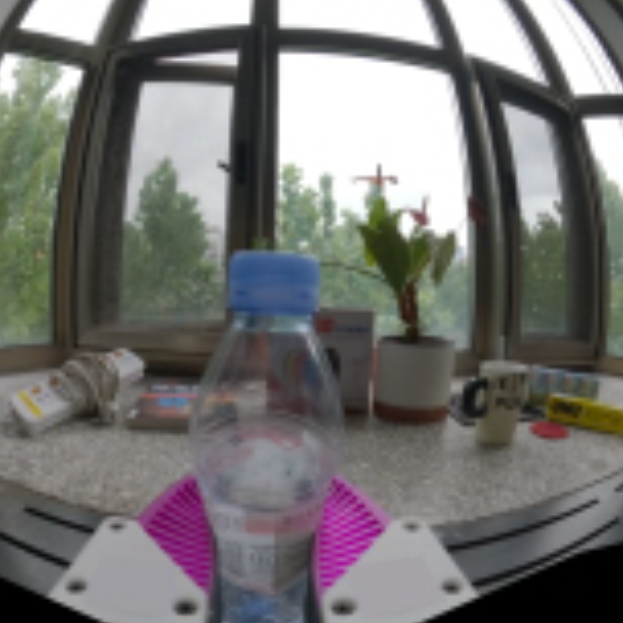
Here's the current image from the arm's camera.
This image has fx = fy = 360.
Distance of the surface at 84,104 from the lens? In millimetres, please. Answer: The depth is 881 mm.
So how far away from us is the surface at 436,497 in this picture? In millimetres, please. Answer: 371 mm, roughly.
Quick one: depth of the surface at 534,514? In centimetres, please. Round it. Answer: The camera is 30 cm from the surface at 534,514.
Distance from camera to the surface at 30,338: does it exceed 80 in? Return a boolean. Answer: false
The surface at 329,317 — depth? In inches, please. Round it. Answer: It's roughly 27 in from the lens.
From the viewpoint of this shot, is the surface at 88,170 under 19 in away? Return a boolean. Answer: false
